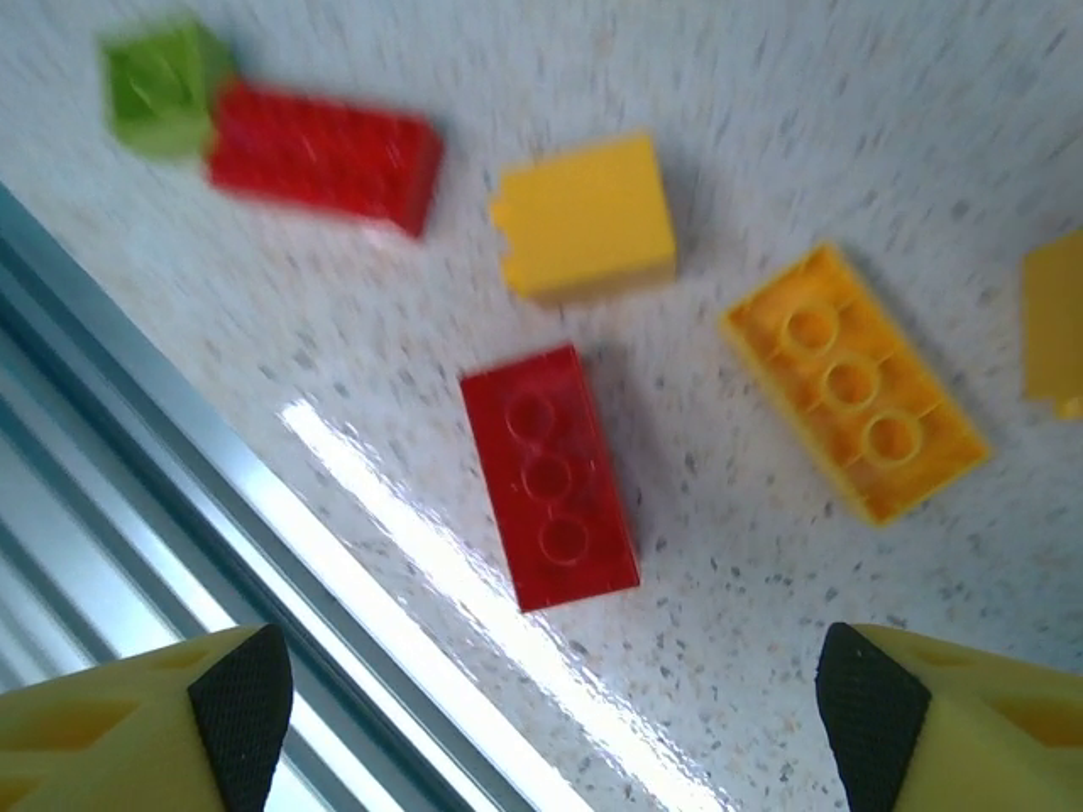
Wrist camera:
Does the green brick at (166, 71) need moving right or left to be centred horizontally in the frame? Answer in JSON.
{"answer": "right"}

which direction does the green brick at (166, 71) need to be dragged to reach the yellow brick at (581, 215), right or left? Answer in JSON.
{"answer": "right"}

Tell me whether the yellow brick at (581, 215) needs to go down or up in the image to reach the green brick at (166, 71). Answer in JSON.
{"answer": "up"}

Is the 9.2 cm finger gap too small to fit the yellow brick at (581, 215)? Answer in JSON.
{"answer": false}

